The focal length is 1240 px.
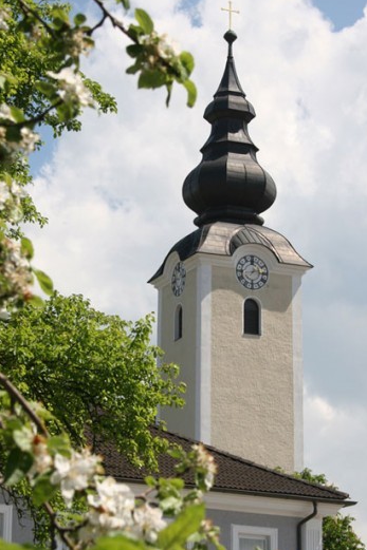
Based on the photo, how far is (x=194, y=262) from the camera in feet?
183

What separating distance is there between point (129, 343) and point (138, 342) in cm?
20

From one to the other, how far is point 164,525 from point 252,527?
73.8 feet

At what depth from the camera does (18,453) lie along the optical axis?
11.7ft

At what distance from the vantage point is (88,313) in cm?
1664

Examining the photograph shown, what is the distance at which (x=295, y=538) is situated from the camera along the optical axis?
2565 centimetres

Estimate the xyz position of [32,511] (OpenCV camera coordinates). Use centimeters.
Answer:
(-178, 278, 1446)

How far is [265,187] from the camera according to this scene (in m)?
57.8

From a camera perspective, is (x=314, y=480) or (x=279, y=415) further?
(x=279, y=415)

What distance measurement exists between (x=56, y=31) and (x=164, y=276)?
2149 inches

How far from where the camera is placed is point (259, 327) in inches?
2190

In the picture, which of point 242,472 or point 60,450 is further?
point 242,472

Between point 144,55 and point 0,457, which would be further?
point 0,457

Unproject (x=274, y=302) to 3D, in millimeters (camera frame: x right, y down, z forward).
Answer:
(4108, 1243, 55884)

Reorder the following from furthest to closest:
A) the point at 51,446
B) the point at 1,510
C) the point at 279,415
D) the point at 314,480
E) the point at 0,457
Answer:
the point at 279,415
the point at 314,480
the point at 1,510
the point at 0,457
the point at 51,446

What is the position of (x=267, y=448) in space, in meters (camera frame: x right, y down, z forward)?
(3.58, 7.44, 52.90)

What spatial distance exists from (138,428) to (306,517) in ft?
37.3

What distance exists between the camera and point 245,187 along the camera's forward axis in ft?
189

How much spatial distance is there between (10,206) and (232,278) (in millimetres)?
50780

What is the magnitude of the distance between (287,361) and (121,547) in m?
52.7

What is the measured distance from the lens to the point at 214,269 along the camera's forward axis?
5532 cm

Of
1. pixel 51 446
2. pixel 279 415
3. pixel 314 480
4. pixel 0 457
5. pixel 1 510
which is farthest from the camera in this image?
pixel 279 415

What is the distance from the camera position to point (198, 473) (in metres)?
4.40
